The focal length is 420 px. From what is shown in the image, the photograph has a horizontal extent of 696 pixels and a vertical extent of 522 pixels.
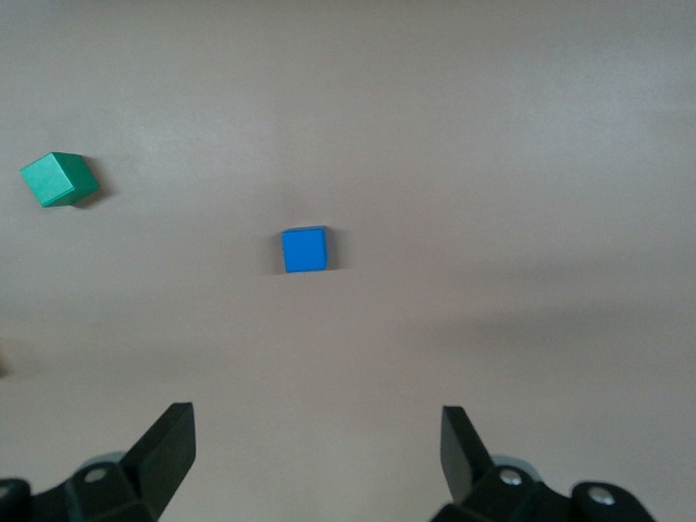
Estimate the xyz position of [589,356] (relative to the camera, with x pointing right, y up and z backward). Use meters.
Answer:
(0.328, -0.128, -0.572)

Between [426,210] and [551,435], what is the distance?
37.0 centimetres

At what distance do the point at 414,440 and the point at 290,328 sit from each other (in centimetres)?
24.1

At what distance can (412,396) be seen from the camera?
58.7cm

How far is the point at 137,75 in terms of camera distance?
516 mm

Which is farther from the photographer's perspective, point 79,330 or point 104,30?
point 79,330

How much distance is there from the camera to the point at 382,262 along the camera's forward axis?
55.4cm

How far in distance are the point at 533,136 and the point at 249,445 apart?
0.57m

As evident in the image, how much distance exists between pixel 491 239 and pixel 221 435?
1.528 ft

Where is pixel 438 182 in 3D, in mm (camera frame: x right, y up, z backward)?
(112, 102, -534)

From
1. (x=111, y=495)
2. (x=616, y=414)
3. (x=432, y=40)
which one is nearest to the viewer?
(x=111, y=495)

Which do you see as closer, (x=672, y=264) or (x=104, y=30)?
(x=104, y=30)

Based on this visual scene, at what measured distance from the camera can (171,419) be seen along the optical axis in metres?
0.13

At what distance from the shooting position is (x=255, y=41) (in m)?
0.51

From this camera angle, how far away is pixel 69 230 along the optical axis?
0.55 meters

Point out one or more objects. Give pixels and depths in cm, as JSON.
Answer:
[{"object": "green block", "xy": [60, 177], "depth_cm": 48.4}, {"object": "blue block", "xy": [305, 248], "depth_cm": 50.0}]

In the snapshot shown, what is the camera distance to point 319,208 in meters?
0.54

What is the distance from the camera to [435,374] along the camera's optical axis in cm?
58.1
